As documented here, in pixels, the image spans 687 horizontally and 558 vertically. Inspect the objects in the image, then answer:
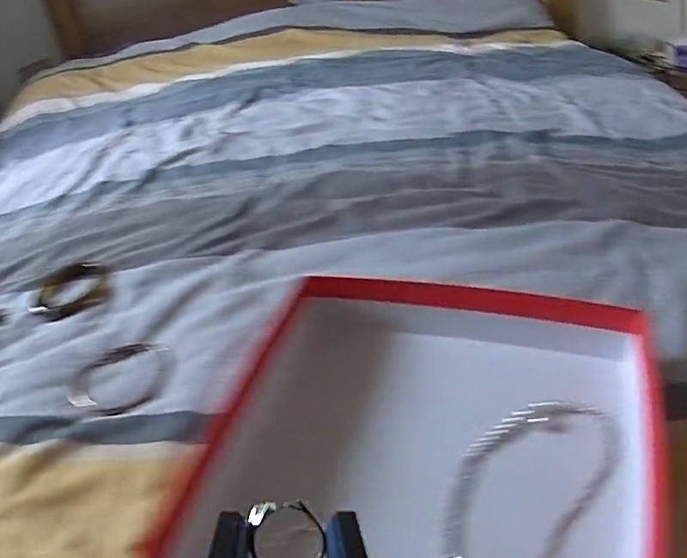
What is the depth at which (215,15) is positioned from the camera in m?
1.67

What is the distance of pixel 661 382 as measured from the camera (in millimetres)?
262

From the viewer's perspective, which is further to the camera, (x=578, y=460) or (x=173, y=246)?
(x=173, y=246)

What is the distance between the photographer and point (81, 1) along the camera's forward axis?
5.390ft

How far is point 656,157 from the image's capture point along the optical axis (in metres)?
0.55

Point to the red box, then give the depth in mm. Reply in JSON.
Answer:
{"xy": [468, 306], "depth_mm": 299}

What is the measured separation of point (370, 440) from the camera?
26.5cm

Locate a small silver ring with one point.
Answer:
(289, 554)

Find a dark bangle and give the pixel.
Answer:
[77, 293]

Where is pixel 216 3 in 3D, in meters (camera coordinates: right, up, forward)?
(-0.406, 0.998, 1.649)

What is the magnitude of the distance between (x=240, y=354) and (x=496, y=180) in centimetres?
31.2

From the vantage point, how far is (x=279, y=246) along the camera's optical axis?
44.7cm

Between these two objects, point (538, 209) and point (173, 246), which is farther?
point (173, 246)

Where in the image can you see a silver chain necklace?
(456, 512)

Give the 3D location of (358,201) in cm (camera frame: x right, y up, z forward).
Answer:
(1.5, 7.4, 49.8)

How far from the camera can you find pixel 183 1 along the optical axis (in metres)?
1.65

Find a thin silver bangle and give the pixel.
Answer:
(124, 379)

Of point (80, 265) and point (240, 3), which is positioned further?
point (240, 3)

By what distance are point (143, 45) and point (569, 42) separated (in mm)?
1224

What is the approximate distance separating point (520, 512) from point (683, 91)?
169.8 cm

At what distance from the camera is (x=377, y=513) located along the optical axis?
0.752ft

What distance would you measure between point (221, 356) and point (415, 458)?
0.493ft
